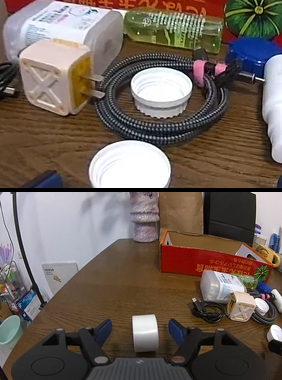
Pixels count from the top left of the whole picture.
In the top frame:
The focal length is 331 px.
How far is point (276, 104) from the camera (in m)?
0.20
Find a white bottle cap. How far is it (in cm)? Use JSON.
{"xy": [129, 182], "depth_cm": 15.7}
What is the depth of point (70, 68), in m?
0.20
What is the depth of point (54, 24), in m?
0.23
